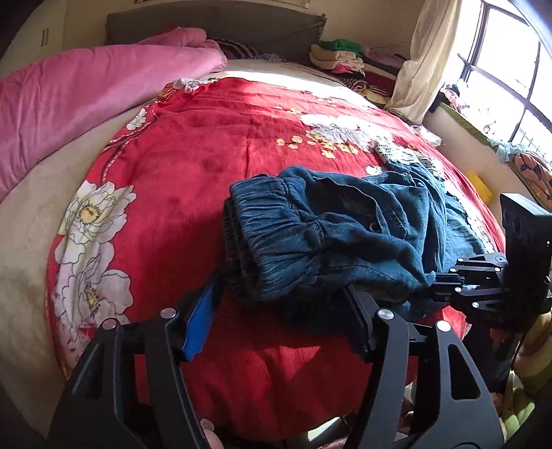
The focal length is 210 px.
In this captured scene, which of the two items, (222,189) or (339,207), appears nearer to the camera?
(339,207)

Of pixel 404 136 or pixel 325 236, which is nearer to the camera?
pixel 325 236

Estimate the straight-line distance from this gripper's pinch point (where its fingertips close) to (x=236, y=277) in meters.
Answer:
0.034

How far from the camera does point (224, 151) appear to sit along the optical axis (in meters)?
0.272

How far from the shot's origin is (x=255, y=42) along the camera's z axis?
1.391m

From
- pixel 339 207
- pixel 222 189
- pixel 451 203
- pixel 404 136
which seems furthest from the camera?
pixel 404 136

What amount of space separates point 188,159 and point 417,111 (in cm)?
192.6

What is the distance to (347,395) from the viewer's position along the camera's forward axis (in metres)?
0.119

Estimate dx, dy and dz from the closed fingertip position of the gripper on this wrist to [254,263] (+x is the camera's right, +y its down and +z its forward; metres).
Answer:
(-0.013, -0.008, 0.004)

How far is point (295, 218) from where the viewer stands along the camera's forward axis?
0.479ft

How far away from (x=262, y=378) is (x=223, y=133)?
1.020 ft

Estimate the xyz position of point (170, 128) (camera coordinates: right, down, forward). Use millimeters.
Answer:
(-162, -143, 277)

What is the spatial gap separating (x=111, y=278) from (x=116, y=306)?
0.076ft

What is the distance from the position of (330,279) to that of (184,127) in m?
0.302

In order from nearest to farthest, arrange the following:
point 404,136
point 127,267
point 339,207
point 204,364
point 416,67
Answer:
point 204,364
point 127,267
point 339,207
point 404,136
point 416,67

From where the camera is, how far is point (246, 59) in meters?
1.285

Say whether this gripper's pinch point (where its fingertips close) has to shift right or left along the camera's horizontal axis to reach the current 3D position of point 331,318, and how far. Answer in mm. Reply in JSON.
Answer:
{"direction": "right", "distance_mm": 40}

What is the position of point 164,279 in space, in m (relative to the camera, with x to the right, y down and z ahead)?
(-0.085, 0.044, 0.143)

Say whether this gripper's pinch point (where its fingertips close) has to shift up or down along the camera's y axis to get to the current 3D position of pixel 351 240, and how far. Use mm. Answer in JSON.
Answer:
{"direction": "up", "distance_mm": 22}

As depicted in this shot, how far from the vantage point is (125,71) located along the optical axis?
30.9 cm

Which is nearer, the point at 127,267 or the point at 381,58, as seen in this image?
the point at 127,267

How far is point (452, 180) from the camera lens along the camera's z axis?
16.02 inches

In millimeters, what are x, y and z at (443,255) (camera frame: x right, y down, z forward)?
(204, 41, 196)

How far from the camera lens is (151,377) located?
1.63 inches

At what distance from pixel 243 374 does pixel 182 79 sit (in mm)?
587

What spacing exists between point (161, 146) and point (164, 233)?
0.155 m

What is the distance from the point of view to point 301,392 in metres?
0.116
